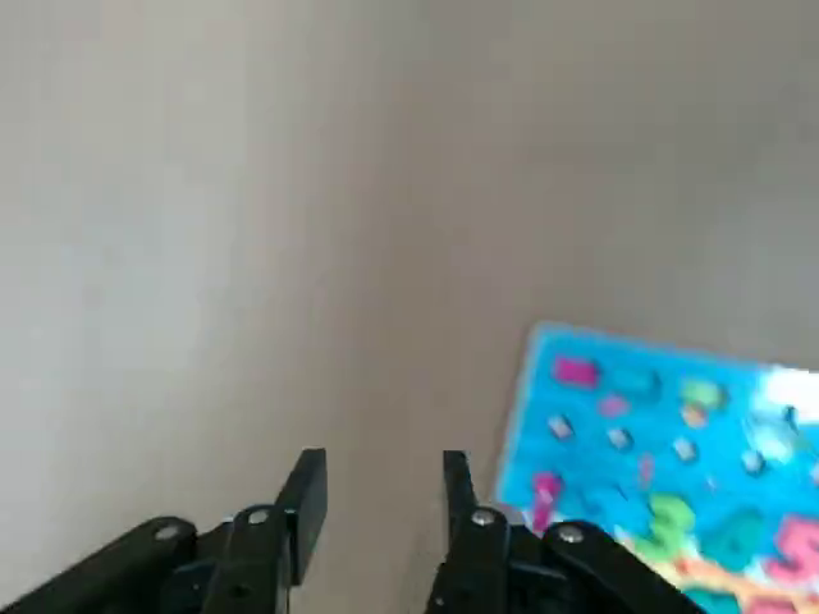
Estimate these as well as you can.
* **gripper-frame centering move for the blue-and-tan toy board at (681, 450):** Right: 155 mm, down: 39 mm.
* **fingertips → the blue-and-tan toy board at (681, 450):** 196 mm.
